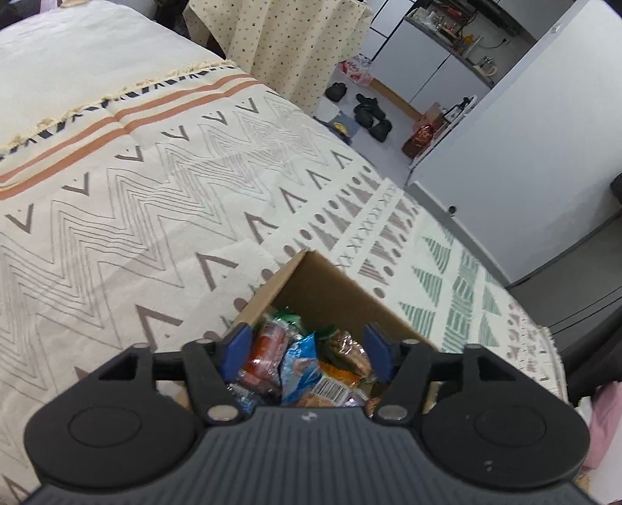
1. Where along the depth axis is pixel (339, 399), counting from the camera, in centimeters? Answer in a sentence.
The distance between the lens and pixel (339, 399) is 20.1 cm.
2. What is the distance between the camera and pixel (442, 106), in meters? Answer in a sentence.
The z-distance from the camera to pixel (442, 106) is 2.003 m.
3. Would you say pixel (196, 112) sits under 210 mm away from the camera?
No.
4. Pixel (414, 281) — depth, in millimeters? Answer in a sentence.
Pixel (414, 281) has a depth from the camera of 415 mm.
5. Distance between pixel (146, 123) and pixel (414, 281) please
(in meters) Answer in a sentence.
Taking depth into account, pixel (146, 123) and pixel (414, 281) are 0.458 m apart.
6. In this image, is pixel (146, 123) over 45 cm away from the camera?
No.
